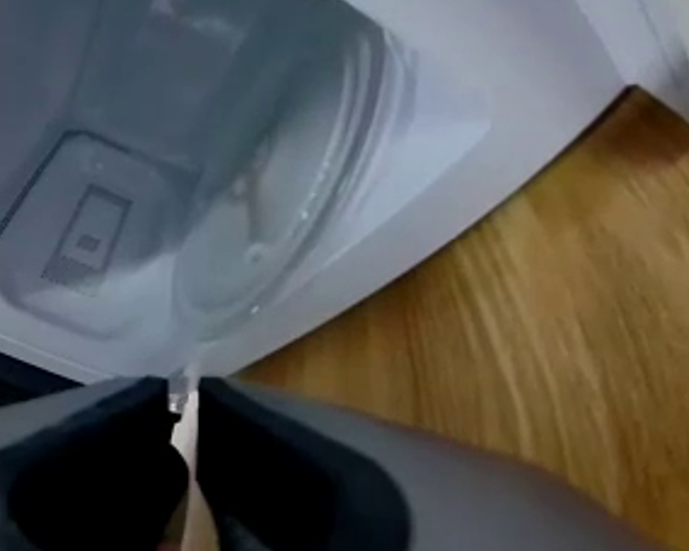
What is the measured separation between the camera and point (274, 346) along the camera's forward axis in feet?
0.746

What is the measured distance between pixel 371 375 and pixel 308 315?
4.4 cm

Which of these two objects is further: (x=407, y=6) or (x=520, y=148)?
(x=520, y=148)

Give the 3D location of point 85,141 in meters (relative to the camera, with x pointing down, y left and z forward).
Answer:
(-0.156, 0.298, 0.336)

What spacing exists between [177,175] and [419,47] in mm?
408

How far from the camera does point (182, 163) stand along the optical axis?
0.423 meters

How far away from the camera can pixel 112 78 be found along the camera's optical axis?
0.984 feet

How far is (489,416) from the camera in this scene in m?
0.145

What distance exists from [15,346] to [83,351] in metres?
0.056

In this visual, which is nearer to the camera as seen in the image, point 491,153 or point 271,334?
point 491,153

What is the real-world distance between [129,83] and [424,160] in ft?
1.150

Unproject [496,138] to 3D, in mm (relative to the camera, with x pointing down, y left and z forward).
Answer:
(-42, -52, 122)

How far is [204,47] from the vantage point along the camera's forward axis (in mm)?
303

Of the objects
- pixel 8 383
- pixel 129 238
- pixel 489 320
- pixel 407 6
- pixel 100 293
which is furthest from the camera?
pixel 129 238

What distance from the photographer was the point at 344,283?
178 millimetres

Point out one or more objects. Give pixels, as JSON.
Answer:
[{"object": "clear glass turntable plate", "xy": [262, 209]}]

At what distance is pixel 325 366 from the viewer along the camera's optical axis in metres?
0.223

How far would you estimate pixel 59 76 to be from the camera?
0.807ft
